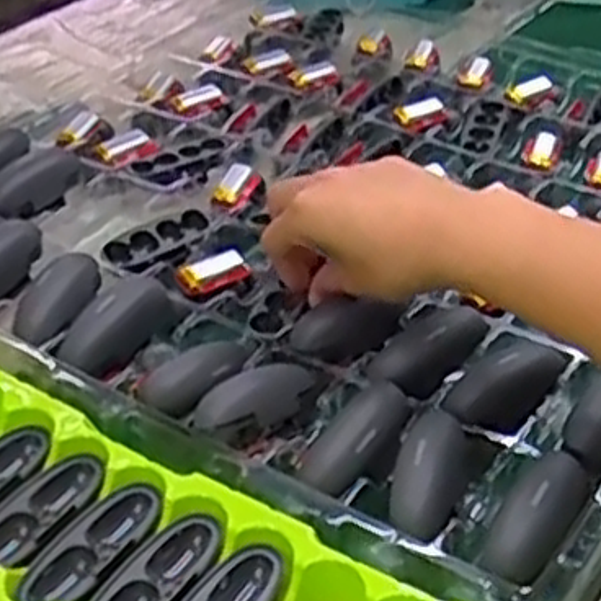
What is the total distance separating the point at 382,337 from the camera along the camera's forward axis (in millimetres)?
511

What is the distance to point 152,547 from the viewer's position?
391 mm

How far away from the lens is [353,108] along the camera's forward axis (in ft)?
2.252

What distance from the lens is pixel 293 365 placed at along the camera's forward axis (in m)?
0.483

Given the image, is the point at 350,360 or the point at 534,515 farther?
the point at 350,360

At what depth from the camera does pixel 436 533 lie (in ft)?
1.309

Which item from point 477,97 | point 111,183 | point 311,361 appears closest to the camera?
point 311,361

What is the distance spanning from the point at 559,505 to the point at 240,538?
0.124 m

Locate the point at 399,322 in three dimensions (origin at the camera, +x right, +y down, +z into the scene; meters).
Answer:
(0.049, 0.011, 0.511)

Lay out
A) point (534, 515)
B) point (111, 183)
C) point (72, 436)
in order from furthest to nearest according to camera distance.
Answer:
point (111, 183) > point (72, 436) > point (534, 515)

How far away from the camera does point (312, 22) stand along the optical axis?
80.7cm

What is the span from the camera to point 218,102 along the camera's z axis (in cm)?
70.3

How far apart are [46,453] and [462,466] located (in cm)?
17.4

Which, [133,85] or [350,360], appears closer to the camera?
[350,360]

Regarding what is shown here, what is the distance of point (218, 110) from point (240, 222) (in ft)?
0.449

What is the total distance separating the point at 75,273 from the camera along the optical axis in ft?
1.753

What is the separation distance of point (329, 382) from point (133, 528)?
0.123 metres

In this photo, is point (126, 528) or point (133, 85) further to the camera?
point (133, 85)

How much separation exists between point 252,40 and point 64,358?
38.0 cm

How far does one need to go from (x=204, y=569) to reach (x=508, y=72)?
1.599 feet

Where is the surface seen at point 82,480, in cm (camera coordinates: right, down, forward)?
(-8.7, 7.3, 42.0)

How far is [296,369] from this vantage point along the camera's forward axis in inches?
18.98

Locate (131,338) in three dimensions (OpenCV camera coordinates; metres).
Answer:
(-0.083, 0.019, 0.519)
